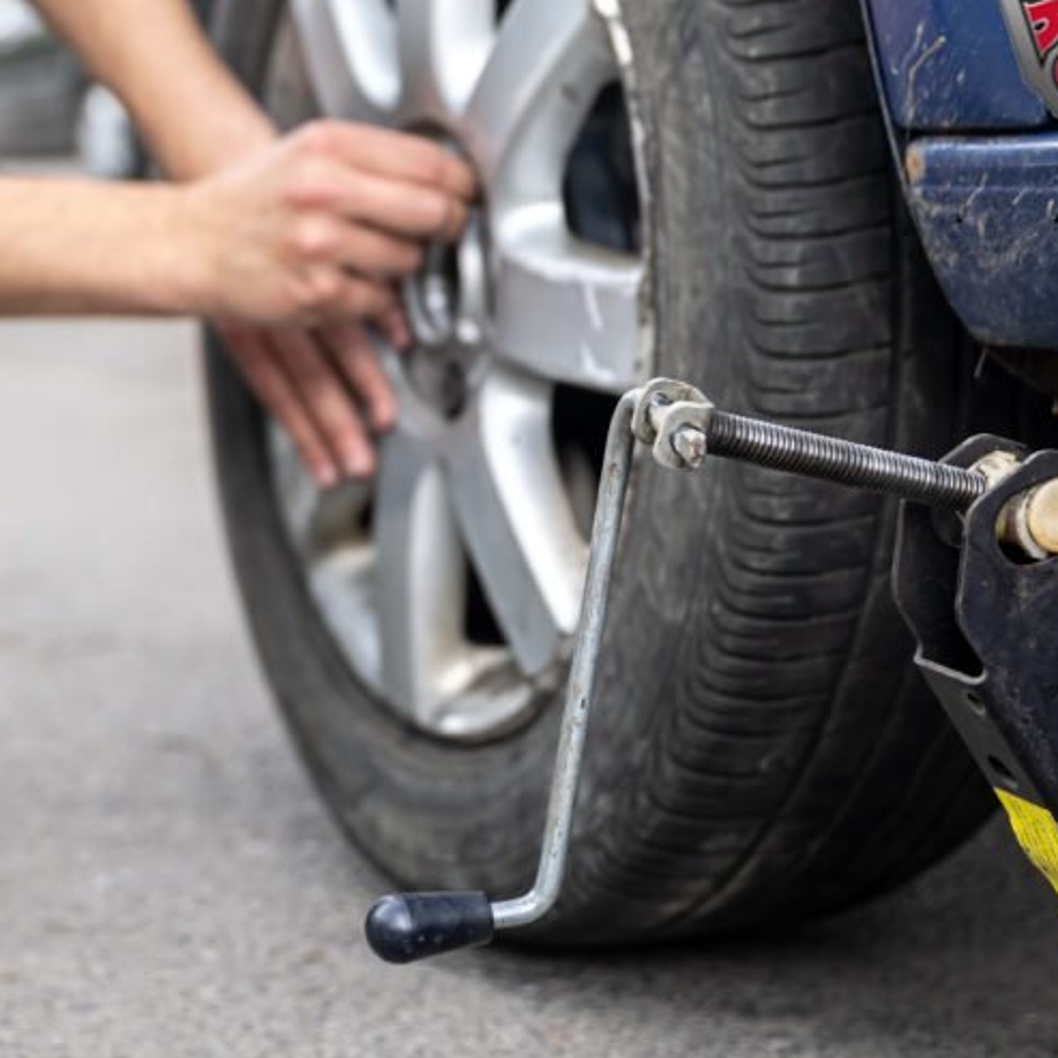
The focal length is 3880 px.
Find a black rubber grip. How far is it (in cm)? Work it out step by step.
Location: (425, 926)
Opposite edges: (365, 934), (492, 915)
Size in pixels = sqrt((492 - 365)^2 + (934 - 915)^2) = 128 px
Real size ≈ 4.5 cm
Depth = focal length * real size / size in pixels = 3880 * 4.5 / 128 = 136.4 cm
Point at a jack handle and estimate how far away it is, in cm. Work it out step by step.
Location: (501, 915)
Opposite edges: (449, 951), (672, 380)
Size in pixels = sqrt((672 - 449)^2 + (951 - 380)^2) = 613 px
Real size ≈ 21.4 cm
Depth = focal length * real size / size in pixels = 3880 * 21.4 / 613 = 135.5 cm
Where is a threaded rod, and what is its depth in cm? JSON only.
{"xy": [971, 483], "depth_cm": 132.6}
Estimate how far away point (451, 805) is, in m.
1.781
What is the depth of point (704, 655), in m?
1.577
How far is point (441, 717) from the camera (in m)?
1.819
